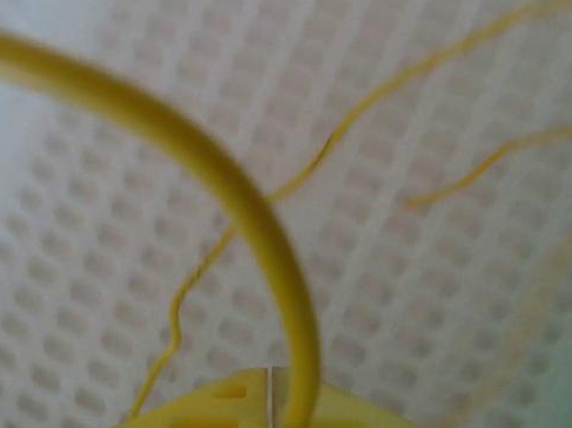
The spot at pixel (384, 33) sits 14.5 cm from the camera.
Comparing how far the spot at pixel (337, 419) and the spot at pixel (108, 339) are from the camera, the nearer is the spot at pixel (337, 419).
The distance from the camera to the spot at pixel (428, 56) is 14.4 cm.
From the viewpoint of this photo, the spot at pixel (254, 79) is 14.5 cm away.
